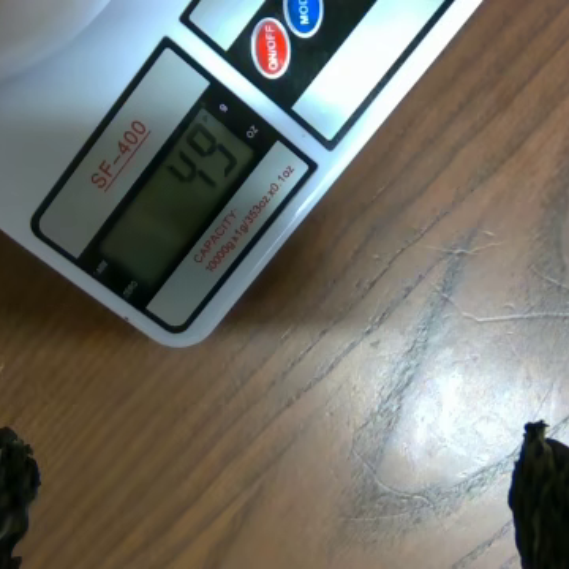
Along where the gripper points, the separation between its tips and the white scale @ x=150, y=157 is 8 centimeters.
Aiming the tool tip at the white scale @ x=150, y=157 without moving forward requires 4 centimeters left and 4 centimeters up.
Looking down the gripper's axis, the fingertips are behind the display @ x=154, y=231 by 7 centimeters.
